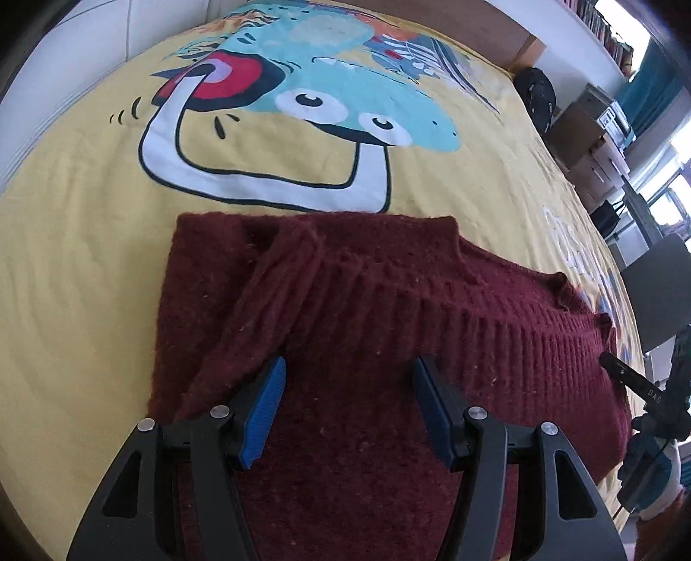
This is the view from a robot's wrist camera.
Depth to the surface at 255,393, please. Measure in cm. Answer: The z-distance from the camera to the surface at 255,393 is 8.4 centimetres.
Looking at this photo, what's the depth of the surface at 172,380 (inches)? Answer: Seen from the camera, the surface at 172,380 lies at a depth of 4.2 inches.
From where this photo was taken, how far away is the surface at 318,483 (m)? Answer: From the viewpoint of this photo, the surface at 318,483 is 0.094 metres away.
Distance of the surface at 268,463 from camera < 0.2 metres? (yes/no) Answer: Yes.
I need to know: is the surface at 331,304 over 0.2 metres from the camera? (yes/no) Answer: No.
